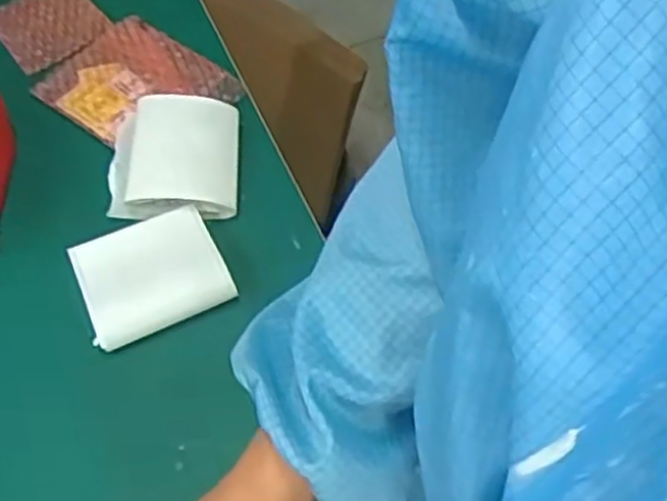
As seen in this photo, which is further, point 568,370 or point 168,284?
point 168,284

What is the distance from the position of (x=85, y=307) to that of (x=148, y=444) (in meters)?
0.122

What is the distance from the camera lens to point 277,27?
52.41 inches

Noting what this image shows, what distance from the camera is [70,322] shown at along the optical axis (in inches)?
24.44

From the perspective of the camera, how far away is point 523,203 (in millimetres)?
227

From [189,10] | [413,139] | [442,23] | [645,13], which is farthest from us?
[189,10]

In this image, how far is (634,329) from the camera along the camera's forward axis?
212 mm

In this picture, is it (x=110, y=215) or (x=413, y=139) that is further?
(x=110, y=215)

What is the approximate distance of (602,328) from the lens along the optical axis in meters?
0.219

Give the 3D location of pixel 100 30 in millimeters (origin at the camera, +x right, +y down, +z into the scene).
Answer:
(-244, -231, 811)

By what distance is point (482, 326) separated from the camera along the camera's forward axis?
0.263m

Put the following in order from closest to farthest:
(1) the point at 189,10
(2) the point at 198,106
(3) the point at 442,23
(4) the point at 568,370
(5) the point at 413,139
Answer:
(4) the point at 568,370
(3) the point at 442,23
(5) the point at 413,139
(2) the point at 198,106
(1) the point at 189,10

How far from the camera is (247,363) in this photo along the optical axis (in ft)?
1.306

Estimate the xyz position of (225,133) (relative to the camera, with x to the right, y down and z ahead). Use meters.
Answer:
(-0.100, -0.109, 0.722)

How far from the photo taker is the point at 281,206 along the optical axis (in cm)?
70.6

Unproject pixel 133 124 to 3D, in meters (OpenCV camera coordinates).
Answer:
(-0.186, -0.117, 0.722)

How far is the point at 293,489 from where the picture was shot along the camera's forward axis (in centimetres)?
38.5

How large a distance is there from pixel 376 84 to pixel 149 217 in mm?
1026

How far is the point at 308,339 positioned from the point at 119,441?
271 millimetres

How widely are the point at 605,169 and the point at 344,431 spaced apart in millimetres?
216

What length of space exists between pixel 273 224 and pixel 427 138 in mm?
367

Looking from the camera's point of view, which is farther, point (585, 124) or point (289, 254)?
point (289, 254)

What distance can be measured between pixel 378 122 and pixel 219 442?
1237mm
